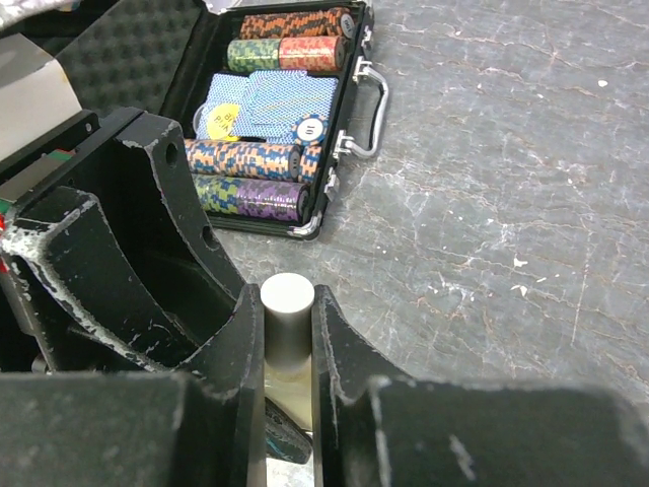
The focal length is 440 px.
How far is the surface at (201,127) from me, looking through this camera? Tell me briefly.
Close to 50.7cm.
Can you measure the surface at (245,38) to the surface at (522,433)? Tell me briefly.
They're about 57.8cm apart.
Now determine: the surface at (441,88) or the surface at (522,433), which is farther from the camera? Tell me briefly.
It's the surface at (441,88).
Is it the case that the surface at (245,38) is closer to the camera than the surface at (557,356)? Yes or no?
No.
